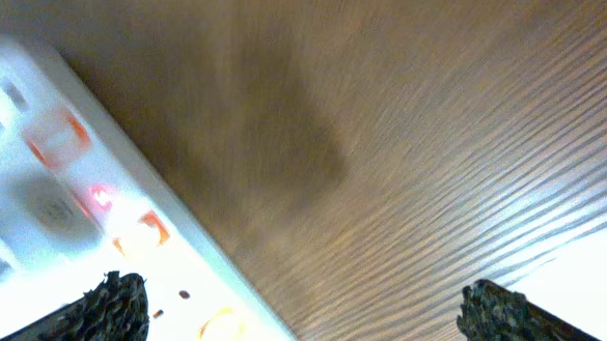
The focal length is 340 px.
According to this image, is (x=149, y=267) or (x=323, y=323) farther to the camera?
(x=323, y=323)

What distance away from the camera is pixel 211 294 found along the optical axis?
0.156 metres

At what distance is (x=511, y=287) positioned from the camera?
0.517ft

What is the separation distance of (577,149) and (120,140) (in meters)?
0.207

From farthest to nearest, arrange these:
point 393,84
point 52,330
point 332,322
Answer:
1. point 332,322
2. point 393,84
3. point 52,330

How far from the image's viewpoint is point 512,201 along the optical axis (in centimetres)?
14.9

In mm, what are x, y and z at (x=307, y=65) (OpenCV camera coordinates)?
(2, -47, 151)

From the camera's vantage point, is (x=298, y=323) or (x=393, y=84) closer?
(x=393, y=84)

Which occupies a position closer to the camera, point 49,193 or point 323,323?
point 49,193

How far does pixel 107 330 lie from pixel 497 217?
15.4cm

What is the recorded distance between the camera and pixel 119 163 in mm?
153

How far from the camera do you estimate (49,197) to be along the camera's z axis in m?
0.154

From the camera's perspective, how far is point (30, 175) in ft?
0.503

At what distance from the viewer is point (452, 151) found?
0.490 ft

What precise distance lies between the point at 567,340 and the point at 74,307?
0.097 m

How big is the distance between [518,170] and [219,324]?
6.03 inches

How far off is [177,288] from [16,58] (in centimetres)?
12.4

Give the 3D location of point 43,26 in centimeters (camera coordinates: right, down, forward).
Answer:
(-12.8, -7.1, 16.7)

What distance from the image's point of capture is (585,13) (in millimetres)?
131

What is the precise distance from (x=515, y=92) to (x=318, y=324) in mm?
146

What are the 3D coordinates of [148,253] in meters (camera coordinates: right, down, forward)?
(-0.070, 0.037, 0.153)

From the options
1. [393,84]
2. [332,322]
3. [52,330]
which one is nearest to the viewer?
[52,330]

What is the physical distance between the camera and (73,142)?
0.150 meters
